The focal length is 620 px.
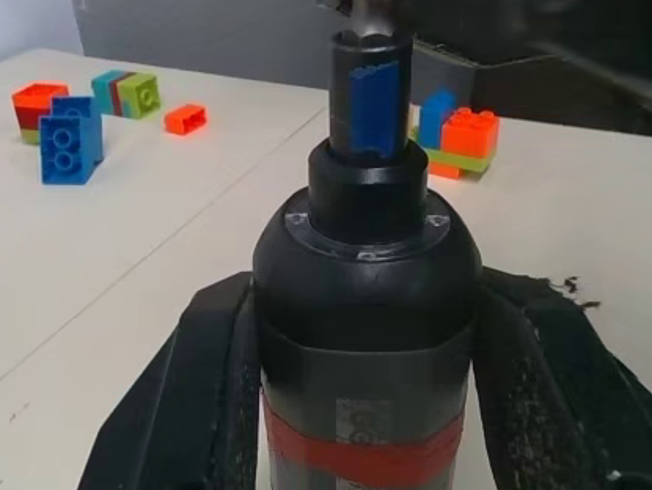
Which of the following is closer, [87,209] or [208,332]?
[208,332]

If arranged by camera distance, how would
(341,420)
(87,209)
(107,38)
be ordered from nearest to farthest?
(341,420) → (87,209) → (107,38)

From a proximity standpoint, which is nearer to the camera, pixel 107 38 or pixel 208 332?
pixel 208 332

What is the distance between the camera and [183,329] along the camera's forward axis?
0.258 feet

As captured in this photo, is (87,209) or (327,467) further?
(87,209)

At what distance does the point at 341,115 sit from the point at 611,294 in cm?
28.7

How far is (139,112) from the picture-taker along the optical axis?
0.53 metres

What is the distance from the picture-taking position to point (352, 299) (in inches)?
3.05

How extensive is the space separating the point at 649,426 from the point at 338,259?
38 millimetres

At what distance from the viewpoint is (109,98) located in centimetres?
53.0

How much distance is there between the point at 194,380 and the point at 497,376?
41 mm

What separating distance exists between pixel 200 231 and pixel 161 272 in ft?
0.14

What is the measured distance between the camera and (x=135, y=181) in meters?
0.43

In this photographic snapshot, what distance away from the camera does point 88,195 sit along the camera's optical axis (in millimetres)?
413

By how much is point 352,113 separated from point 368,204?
0.01m

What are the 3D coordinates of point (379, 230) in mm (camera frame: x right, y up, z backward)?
(6, 2, -78)

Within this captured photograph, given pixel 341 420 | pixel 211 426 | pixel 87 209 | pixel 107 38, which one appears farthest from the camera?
pixel 107 38

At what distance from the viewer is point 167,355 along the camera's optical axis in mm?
75

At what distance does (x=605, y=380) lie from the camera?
6.8 cm

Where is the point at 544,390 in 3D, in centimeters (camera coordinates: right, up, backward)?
(2.4, -1.6, -7.0)

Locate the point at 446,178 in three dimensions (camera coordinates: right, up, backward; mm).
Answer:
(82, 46, -430)

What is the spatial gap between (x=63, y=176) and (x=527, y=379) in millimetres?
415

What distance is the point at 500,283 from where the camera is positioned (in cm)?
8.8
